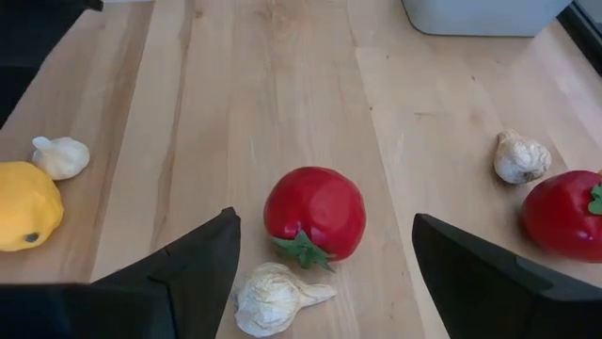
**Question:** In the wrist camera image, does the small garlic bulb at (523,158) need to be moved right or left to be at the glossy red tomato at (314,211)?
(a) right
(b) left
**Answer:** b

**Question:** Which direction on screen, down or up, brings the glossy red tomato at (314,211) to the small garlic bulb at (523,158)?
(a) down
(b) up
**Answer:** b

